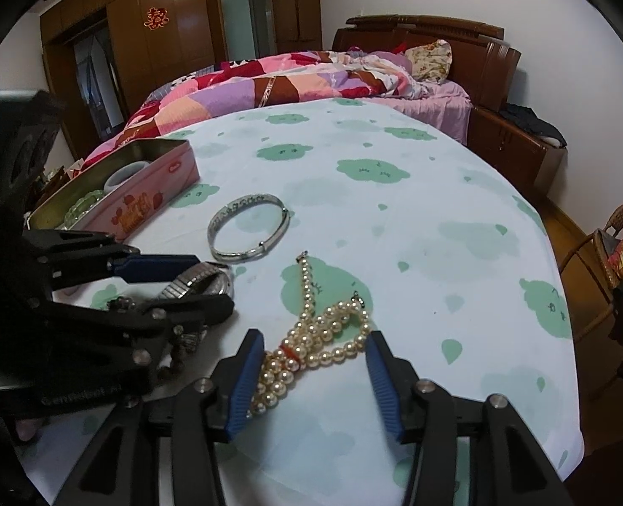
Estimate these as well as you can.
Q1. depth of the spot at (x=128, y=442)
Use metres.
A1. approximately 0.043 metres

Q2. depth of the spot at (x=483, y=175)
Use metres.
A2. approximately 0.225 metres

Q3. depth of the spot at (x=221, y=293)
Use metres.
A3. approximately 0.144 metres

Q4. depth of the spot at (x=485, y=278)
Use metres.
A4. approximately 0.138 metres

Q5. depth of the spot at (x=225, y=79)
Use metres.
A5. approximately 0.969 metres

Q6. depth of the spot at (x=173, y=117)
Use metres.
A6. approximately 0.765 metres

